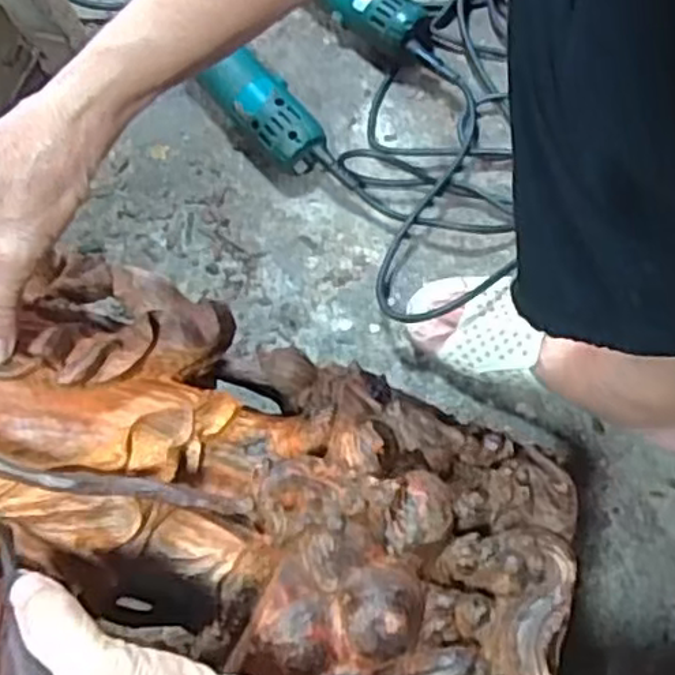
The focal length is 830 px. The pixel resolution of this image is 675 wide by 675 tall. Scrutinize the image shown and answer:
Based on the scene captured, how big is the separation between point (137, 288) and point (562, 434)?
33.5 centimetres

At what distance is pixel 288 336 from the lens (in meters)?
0.682

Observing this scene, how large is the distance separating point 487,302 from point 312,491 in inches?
10.97

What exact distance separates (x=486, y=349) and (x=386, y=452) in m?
0.204

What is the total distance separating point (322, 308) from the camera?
0.681 meters

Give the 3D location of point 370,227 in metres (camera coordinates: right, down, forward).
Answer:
(0.029, -0.096, 0.710)

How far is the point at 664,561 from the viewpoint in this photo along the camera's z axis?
1.956 ft

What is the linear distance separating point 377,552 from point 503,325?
251 millimetres

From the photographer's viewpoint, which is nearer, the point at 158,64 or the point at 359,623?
the point at 158,64

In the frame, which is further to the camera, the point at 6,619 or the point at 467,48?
the point at 467,48

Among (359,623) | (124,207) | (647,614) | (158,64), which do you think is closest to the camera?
(158,64)

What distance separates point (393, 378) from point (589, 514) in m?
0.177

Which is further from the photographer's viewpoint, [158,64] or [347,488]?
[347,488]

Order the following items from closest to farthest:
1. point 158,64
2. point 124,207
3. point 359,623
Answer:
point 158,64 < point 359,623 < point 124,207

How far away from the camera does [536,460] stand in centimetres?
49.1

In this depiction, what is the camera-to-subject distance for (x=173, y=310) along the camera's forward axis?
1.638 feet

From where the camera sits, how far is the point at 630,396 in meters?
0.541

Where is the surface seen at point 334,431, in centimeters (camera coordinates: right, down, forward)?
(0.0, 4.8, 44.1)

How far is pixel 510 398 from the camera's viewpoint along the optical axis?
0.649 metres

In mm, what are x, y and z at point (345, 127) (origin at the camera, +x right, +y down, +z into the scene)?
(8, -192, 745)

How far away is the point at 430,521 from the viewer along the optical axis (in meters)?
0.423

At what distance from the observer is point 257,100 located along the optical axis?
68.7 centimetres
